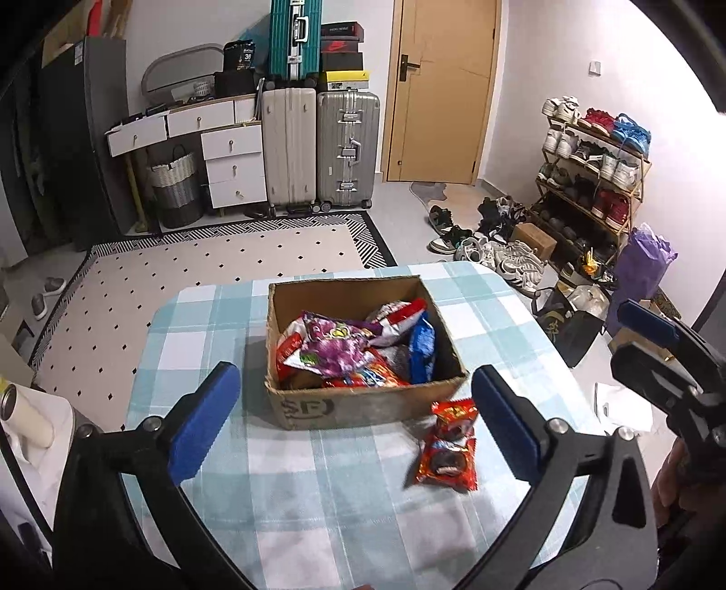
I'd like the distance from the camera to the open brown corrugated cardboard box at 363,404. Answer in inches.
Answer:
12.4 inches
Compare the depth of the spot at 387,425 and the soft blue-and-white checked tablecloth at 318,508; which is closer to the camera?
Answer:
the soft blue-and-white checked tablecloth at 318,508
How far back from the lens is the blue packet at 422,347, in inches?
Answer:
14.1 inches
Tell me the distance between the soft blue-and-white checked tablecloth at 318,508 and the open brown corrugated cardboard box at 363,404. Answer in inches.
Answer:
6.0 inches
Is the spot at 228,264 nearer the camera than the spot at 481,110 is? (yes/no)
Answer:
yes
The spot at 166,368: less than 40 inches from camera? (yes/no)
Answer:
yes
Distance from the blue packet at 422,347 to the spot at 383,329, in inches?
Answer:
2.3 inches
